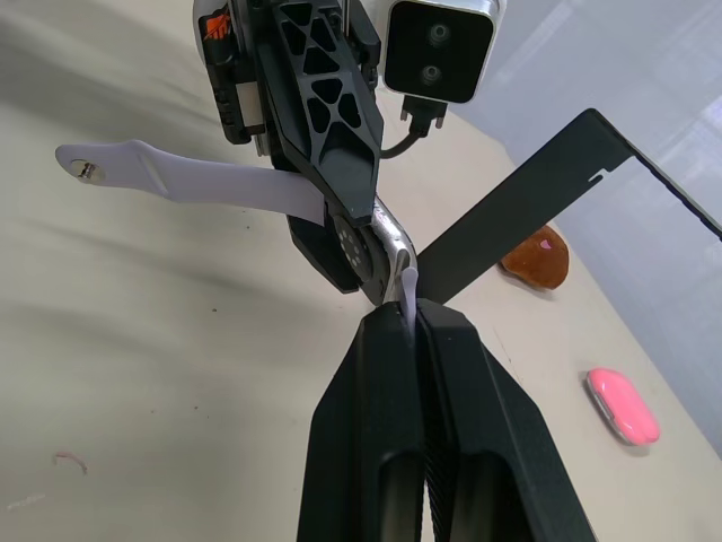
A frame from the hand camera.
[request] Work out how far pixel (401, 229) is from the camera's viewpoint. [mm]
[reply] 104
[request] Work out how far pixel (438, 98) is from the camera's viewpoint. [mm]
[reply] 189
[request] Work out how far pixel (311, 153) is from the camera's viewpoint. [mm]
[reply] 106
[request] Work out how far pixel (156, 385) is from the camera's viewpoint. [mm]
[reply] 169
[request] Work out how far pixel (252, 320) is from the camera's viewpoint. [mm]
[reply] 218
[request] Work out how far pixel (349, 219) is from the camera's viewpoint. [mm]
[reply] 105
